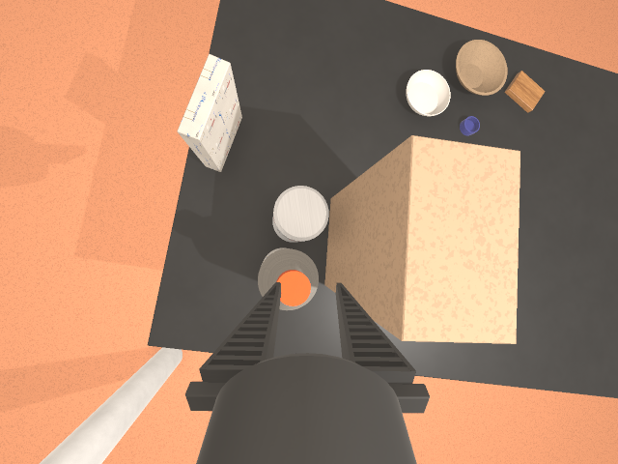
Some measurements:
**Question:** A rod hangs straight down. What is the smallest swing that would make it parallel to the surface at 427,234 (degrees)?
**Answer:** 90

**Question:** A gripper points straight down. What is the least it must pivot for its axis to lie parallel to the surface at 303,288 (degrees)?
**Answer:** 90

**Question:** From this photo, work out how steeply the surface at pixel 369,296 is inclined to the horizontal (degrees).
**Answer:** 90

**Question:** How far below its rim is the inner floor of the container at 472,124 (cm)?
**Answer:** 1.0

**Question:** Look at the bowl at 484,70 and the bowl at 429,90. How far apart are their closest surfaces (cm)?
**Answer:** 2.2

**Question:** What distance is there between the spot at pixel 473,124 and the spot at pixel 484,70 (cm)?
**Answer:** 10.6

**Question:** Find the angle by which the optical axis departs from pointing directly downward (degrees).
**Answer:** 9

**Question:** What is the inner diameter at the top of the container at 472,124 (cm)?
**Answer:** 2.7

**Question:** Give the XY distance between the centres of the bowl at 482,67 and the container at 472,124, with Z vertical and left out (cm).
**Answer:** 9.8

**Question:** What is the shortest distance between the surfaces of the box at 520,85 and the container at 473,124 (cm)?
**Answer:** 9.5

